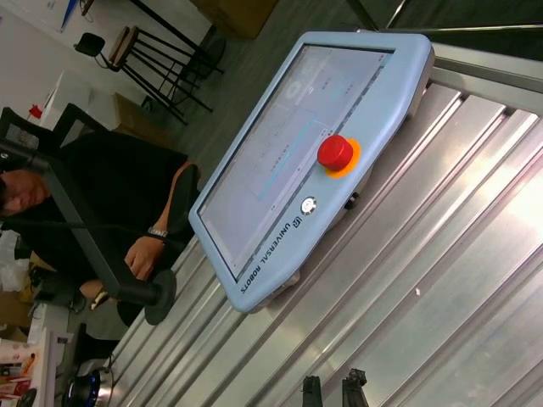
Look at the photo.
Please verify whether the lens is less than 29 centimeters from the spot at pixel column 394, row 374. Yes.
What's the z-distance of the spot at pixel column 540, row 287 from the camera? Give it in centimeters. I'd say 15.0 centimeters.
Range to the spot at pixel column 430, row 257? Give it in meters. About 0.183 meters from the camera.
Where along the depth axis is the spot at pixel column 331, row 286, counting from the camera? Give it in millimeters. Its depth is about 217 millimeters.
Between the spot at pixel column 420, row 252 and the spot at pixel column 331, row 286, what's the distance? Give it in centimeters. About 5.9 centimeters, straight-line.
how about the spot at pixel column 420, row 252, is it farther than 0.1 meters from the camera Yes.
